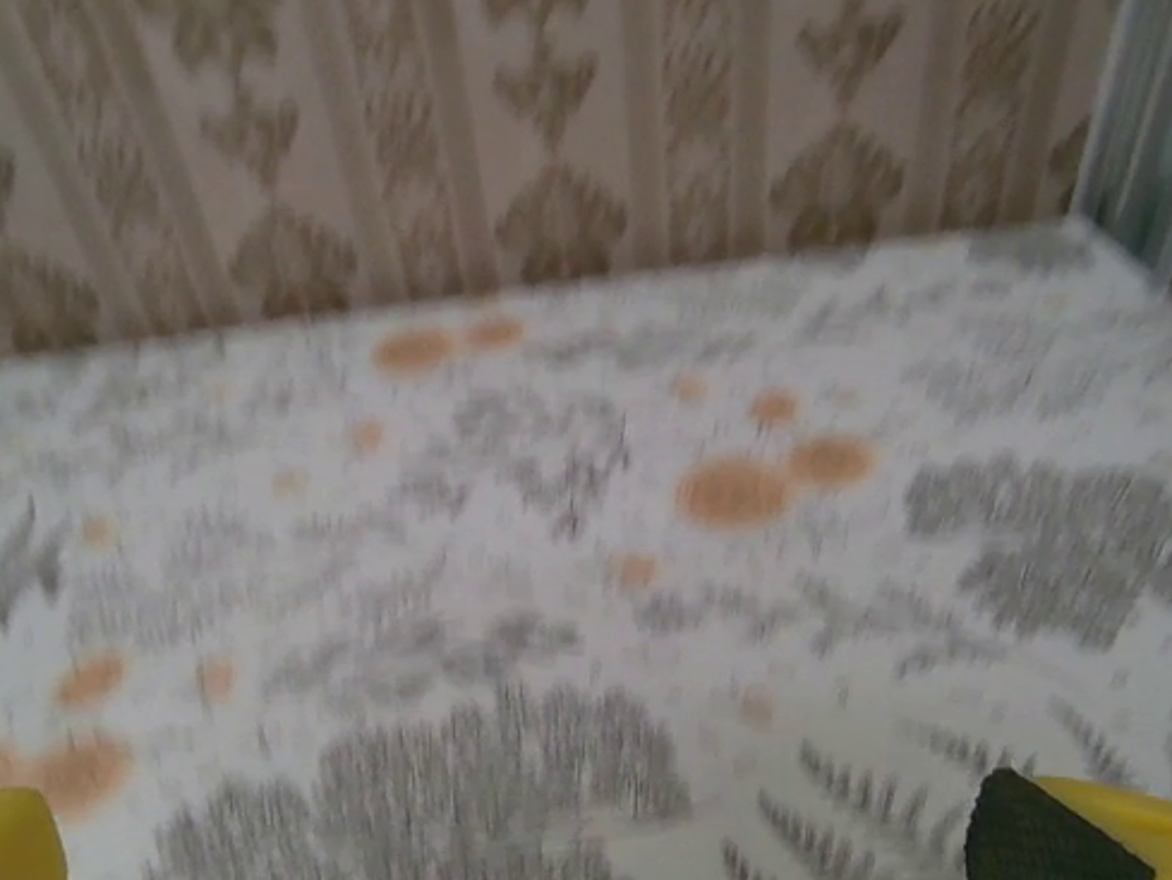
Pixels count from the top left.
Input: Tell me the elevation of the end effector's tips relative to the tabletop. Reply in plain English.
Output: The fingertips are 152 mm off the tabletop.
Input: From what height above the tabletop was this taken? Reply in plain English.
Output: The camera is 239 mm above the tabletop.
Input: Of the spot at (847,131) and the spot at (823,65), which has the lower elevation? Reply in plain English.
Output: The one that's lower is the spot at (847,131).
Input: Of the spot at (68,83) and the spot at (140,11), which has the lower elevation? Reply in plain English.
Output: Of the spot at (68,83) and the spot at (140,11), the spot at (68,83) is lower.
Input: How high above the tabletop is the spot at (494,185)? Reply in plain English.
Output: The spot at (494,185) is 53 mm above the tabletop.
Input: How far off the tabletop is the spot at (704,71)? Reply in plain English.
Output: Relative to the tabletop, the height of the spot at (704,71) is 93 mm.
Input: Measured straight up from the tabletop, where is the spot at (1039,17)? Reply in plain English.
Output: Relative to the tabletop, the height of the spot at (1039,17) is 95 mm.
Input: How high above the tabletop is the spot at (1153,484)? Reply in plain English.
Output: Relative to the tabletop, the height of the spot at (1153,484) is 0 mm.
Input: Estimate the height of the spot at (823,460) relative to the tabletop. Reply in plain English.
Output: Relative to the tabletop, the height of the spot at (823,460) is 0 mm.
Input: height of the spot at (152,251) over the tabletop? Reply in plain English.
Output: Measured up from the tabletop, the spot at (152,251) is at 46 mm.
